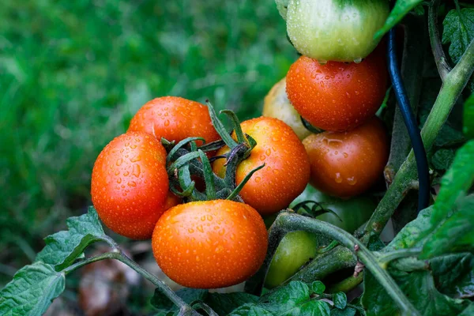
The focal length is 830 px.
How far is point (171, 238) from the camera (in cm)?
43.6
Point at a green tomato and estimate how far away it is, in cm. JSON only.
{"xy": [340, 208], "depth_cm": 55.3}
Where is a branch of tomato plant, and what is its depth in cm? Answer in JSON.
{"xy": [411, 88], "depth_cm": 51.5}
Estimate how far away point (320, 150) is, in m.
0.528
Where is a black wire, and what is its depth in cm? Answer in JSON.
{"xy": [409, 124], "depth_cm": 46.1}
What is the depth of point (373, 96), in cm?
49.2
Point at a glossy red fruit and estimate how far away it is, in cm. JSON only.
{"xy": [210, 243], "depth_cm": 43.0}
